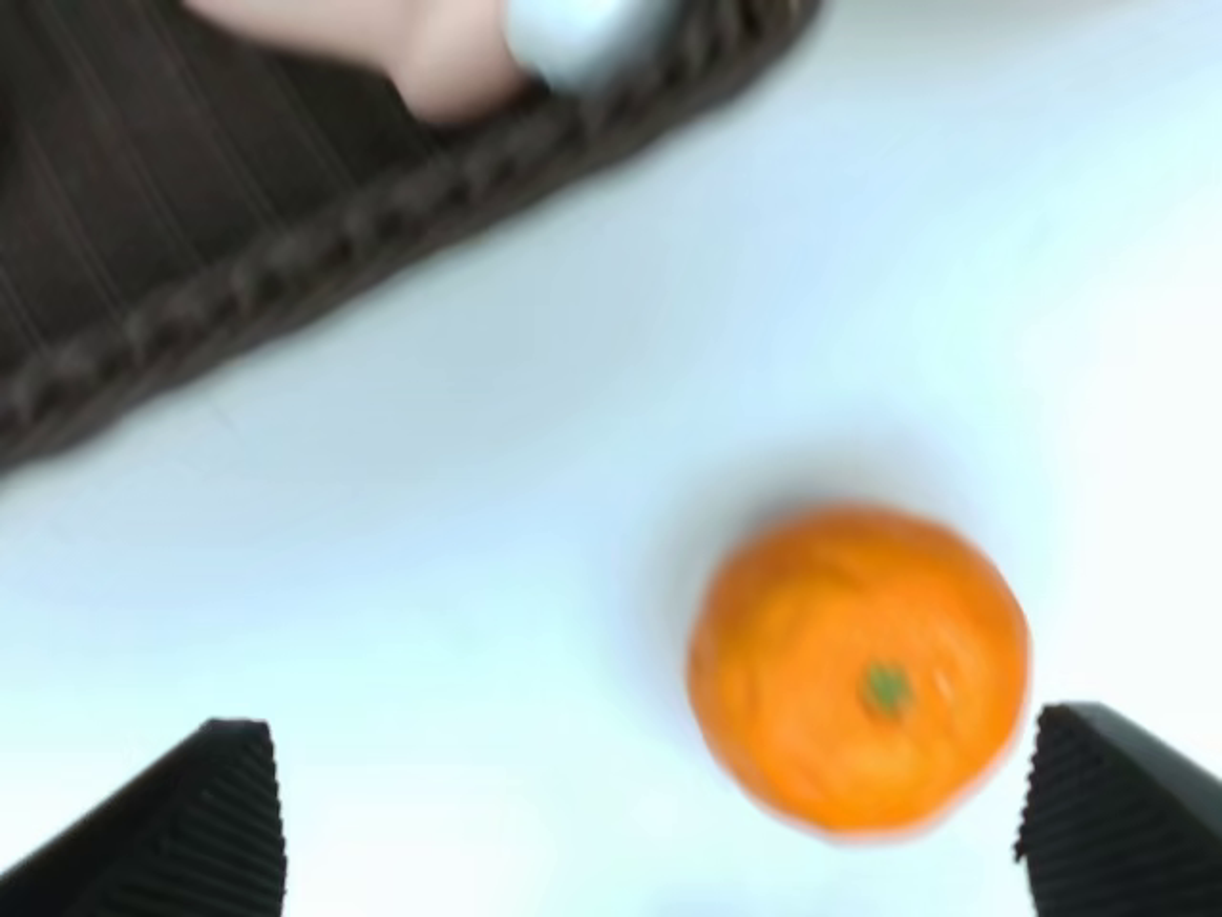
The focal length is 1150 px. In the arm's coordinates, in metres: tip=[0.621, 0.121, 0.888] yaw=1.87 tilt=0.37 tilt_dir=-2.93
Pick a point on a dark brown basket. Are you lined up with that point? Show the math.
Dark brown basket: pixel (205, 190)
Where the gripper would land: (613, 568)
Error right in the picture ≈ -0.094 m
Error up in the picture ≈ 0.091 m
Picture right, in the arm's axes = (cos(yaw), sin(yaw)) = (cos(1.87), sin(1.87)) = (-0.295, 0.956)
Picture up, in the arm's axes = (-sin(yaw), cos(yaw)) = (-0.956, -0.295)
Move = error right * picture right + error up * picture up = -0.094 * (-0.295, 0.956) + 0.091 * (-0.956, -0.295) = (-0.059, -0.117) m
Target = tip + move = (0.621, 0.121) + (-0.059, -0.117) = (0.562, 0.004) m
Distance to move = sqrt((-0.059)^2 + (-0.117)^2) = 0.131 m
Lined up (within 0.02 m)? 0.131 >= 0.02, so no
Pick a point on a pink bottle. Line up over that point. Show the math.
Pink bottle: pixel (461, 58)
Where the gripper would land: (613, 568)
Error right in the picture ≈ -0.027 m
Error up in the picture ≈ 0.099 m
Picture right, in the arm's axes = (cos(yaw), sin(yaw)) = (cos(1.87), sin(1.87)) = (-0.295, 0.956)
Picture up, in the arm's axes = (-sin(yaw), cos(yaw)) = (-0.956, -0.295)
Move = error right * picture right + error up * picture up = -0.027 * (-0.295, 0.956) + 0.099 * (-0.956, -0.295) = (-0.087, -0.055) m
Target = tip + move = (0.621, 0.121) + (-0.087, -0.055) = (0.534, 0.066) m
Distance to move = sqrt((-0.087)^2 + (-0.055)^2) = 0.103 m
Lined up to begin with (within 0.02 m)? 0.103 >= 0.02, so no
